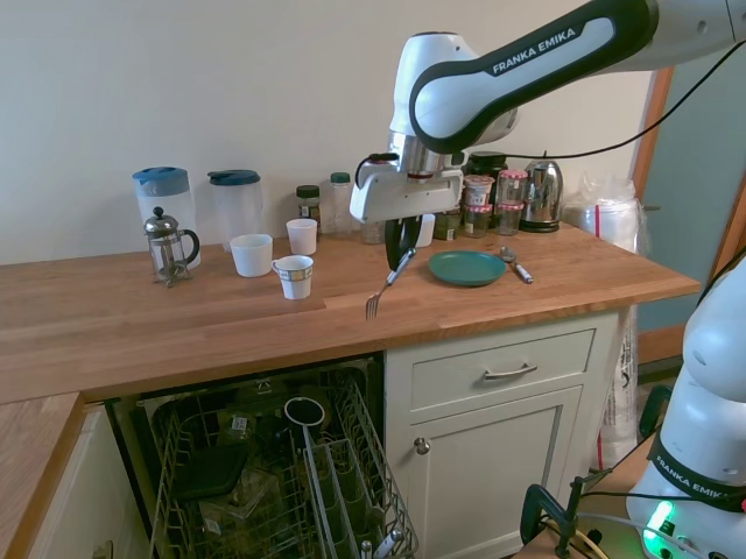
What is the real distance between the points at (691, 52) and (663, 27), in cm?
5.1
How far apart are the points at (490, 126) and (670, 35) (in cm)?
18.9
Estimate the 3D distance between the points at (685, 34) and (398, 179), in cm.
36.6
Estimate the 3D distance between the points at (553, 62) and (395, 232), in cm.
34.2
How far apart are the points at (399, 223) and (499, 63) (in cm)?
29.9
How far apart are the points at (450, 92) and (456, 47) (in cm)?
13.2
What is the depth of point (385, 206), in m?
0.692
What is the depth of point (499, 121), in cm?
57.0
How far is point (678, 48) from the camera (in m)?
0.445
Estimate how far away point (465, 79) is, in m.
0.502
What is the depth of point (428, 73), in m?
0.526
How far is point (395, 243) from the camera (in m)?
0.750
